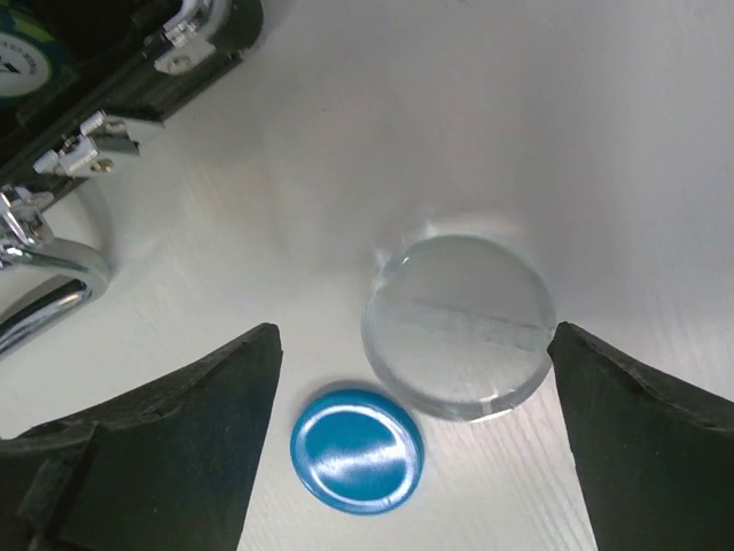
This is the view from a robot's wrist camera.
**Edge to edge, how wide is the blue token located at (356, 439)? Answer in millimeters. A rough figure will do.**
About 50 mm.

